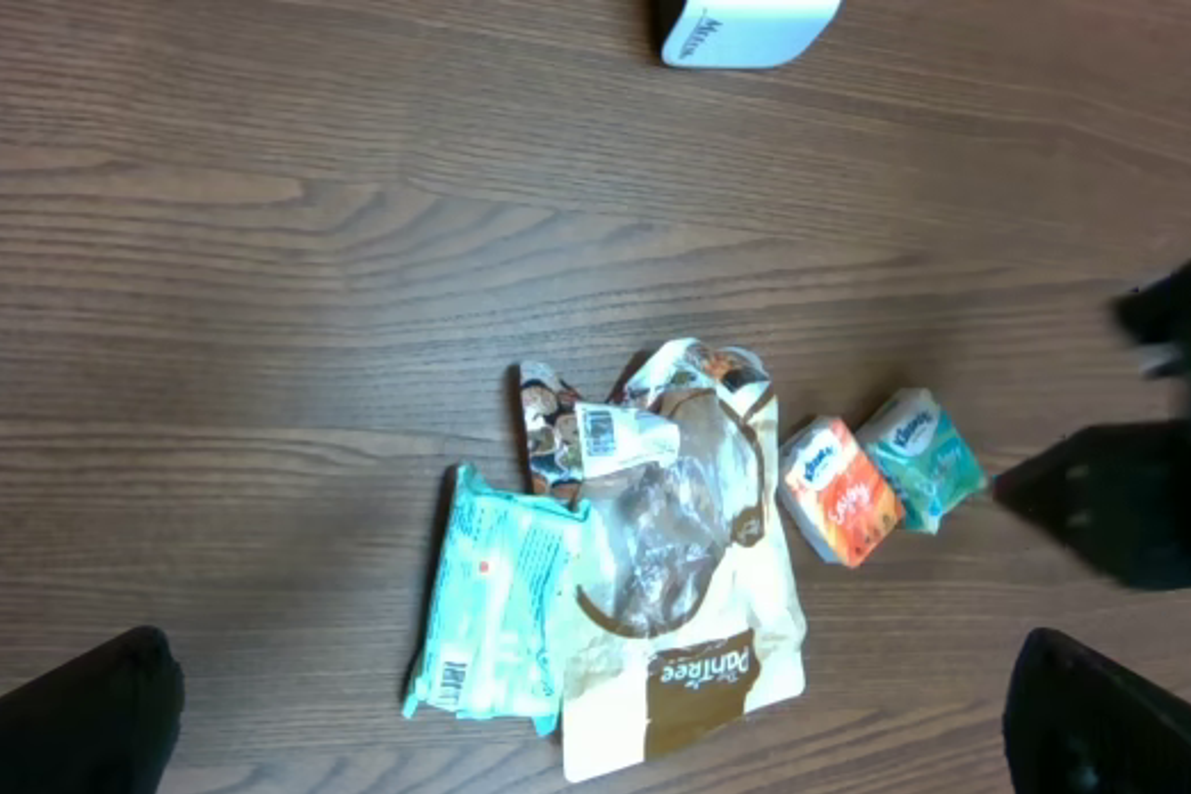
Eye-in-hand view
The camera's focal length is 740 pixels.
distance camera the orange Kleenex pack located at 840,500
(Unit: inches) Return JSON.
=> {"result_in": 16.3}
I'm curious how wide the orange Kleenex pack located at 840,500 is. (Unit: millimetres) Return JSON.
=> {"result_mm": 57}
